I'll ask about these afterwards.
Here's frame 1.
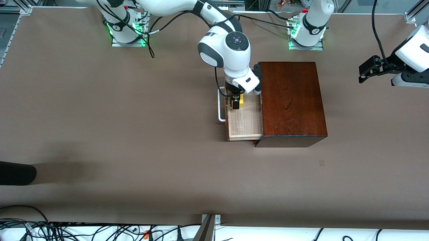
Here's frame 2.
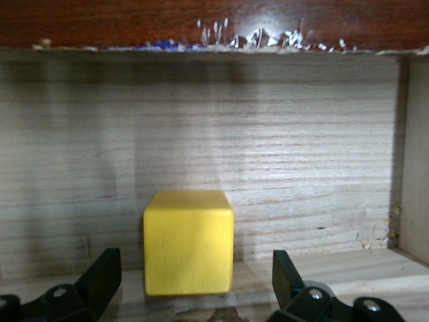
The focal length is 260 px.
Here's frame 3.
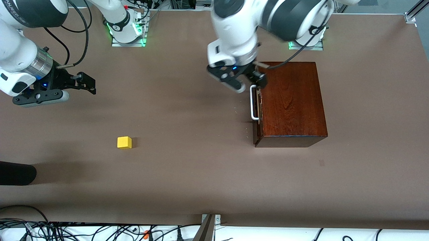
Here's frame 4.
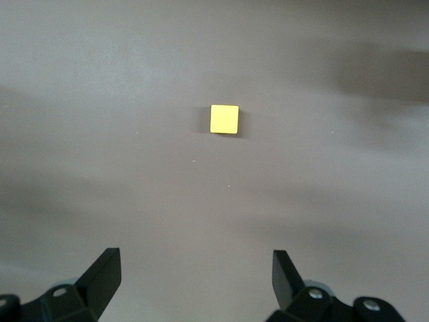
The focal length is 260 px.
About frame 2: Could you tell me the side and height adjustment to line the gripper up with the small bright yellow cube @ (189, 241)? 0.4 cm to the left, 1.8 cm up.
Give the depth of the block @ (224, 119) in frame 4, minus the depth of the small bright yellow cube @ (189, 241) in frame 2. 32.8 cm.
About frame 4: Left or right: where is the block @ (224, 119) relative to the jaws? Right.
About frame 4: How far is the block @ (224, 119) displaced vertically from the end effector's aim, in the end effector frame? 10.0 cm up.
